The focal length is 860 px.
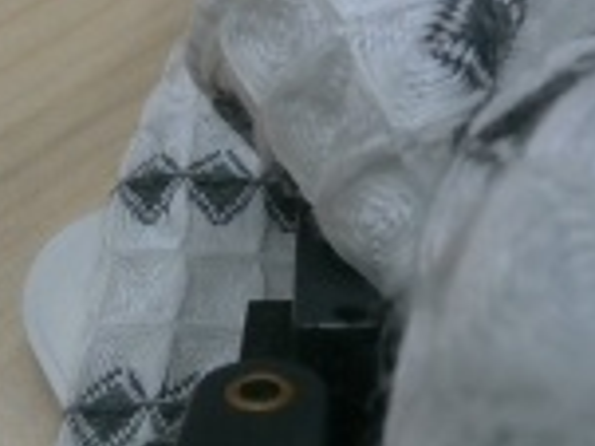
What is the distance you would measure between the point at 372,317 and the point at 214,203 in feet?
0.099

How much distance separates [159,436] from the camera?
10.8 centimetres

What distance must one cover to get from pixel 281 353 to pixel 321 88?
2.9 cm

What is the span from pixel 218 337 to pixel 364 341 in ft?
0.087

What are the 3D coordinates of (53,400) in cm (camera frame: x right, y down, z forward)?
(-3.8, 2.7, 13.5)

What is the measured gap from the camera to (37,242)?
149 mm

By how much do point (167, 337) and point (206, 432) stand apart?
1.41 inches

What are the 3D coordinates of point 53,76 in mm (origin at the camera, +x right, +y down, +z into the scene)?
(-47, -28, 167)

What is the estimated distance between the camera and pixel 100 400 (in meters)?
0.109

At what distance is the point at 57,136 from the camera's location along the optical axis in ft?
0.524

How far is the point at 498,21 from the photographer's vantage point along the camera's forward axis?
85 millimetres

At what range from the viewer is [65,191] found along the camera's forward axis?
0.154 metres

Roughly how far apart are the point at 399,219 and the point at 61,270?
0.076 meters

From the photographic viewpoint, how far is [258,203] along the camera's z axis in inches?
4.41

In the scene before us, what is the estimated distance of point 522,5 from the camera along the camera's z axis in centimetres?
8.5

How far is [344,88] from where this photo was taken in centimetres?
8.8

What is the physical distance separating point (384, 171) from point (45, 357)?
0.070m

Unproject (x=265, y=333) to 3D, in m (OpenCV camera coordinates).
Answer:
(-0.003, 0.012, 0.097)
